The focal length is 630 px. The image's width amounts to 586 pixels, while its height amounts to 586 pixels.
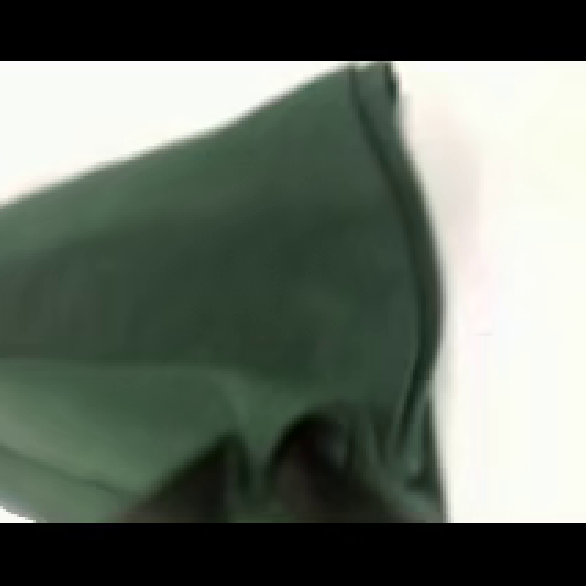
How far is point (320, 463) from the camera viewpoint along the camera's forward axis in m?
0.163

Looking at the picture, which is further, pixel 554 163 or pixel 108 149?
pixel 108 149

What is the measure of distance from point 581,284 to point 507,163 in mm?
36

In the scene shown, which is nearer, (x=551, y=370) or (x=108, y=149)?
(x=551, y=370)

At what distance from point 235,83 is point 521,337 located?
0.392ft

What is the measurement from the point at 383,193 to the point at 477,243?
2.9cm

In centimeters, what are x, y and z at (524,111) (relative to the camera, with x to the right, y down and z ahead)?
(5.8, -4.5, 16.5)

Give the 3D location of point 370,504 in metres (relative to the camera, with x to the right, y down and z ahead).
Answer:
(0.017, 0.047, 0.138)

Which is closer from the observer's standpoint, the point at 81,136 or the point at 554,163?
the point at 554,163

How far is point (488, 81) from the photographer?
16.8 centimetres

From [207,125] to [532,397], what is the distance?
135mm

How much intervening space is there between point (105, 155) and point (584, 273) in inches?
7.06

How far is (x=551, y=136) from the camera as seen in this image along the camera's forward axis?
0.162 metres

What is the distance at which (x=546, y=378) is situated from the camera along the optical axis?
0.580 feet

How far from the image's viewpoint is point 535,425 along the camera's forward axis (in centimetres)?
18.2

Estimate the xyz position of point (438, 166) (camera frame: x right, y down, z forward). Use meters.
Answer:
(0.040, -0.035, 0.180)

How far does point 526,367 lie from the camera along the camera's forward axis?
7.06 inches

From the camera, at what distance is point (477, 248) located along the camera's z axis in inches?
7.07

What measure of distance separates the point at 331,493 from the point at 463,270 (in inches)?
3.02

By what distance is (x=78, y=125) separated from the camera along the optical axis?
25.8 cm

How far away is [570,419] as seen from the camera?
17.6 centimetres
